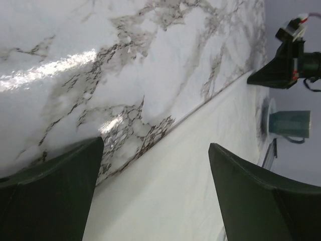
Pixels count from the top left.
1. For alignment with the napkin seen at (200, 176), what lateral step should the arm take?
I'd say 6.5 centimeters right.
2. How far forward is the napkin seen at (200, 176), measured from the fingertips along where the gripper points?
That'd be 4.7 centimeters.
